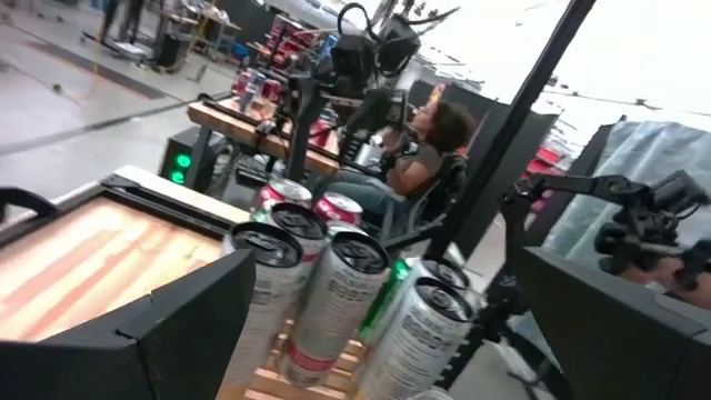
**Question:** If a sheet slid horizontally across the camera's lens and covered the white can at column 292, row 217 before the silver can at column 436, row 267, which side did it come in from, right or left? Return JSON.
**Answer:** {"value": "left"}

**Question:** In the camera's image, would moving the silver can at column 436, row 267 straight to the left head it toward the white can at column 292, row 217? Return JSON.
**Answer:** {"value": "yes"}

